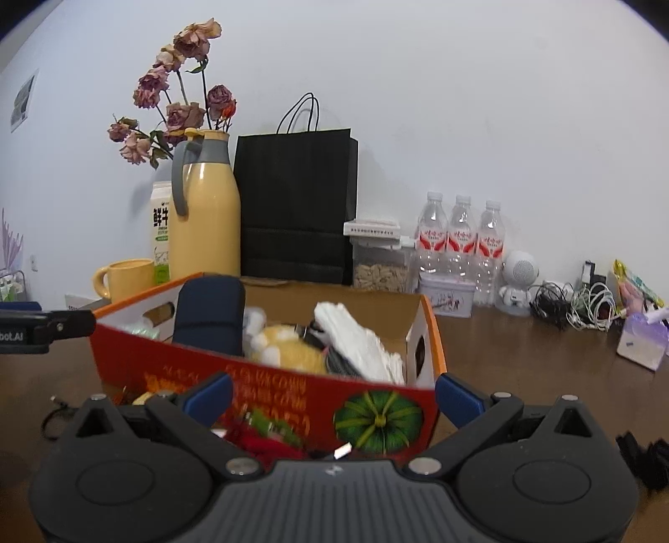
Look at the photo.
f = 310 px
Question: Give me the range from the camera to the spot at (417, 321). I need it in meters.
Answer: Looks like 0.367 meters.

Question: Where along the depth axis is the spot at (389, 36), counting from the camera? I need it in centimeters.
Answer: It's 51.4 centimeters away.

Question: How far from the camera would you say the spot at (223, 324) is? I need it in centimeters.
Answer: 27.4 centimeters or so.

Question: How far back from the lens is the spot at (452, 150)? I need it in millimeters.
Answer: Close to 571 millimeters.

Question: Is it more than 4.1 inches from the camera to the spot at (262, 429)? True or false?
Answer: true

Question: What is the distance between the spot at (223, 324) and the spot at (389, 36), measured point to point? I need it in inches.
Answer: Best guess: 28.1 inches.

